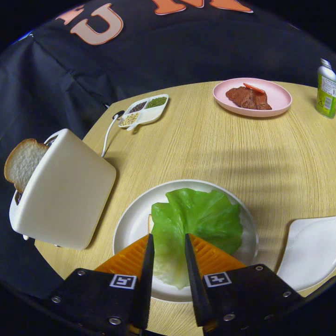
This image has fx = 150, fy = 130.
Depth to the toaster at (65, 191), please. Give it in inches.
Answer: about 8.1 inches
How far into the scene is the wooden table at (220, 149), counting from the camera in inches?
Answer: about 10.7 inches
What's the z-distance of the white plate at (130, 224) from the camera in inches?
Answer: about 8.9 inches
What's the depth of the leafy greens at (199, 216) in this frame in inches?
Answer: about 7.4 inches
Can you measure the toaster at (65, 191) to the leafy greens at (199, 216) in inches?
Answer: about 8.3 inches
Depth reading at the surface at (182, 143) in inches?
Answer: about 12.6 inches
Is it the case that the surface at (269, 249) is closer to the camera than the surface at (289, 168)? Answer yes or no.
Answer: yes
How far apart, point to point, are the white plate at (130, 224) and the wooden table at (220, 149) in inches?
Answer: about 8.6 inches
